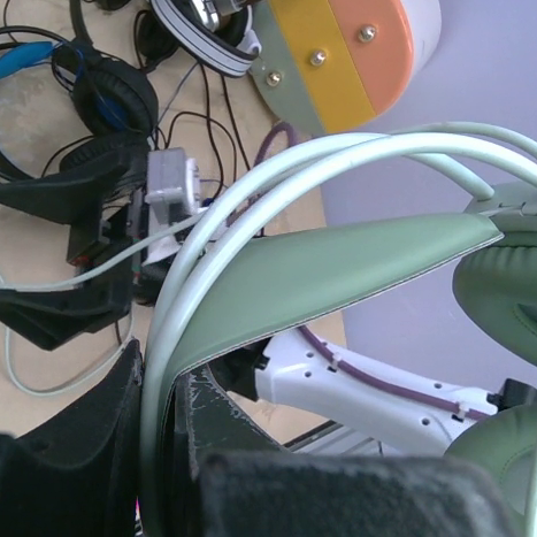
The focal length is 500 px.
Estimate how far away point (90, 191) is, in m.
0.398
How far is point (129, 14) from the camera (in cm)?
66.1
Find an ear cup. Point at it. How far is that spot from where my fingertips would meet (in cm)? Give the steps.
Where the fingertips would meet: pixel (170, 350), depth ≈ 14.8 cm
Ear cup: pixel (115, 100), depth ≈ 52.7 cm
Ahead = object depth - fingertip depth = 52.7 - 14.8 = 37.9 cm
Right of the fingertips ≈ -7.9 cm
Down from the fingertips ≈ -20.3 cm
Distance = sqrt(ahead^2 + right^2 + down^2) = sqrt(37.9^2 + (-7.9)^2 + (-20.3)^2) = 43.7 cm
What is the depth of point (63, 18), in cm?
59.7
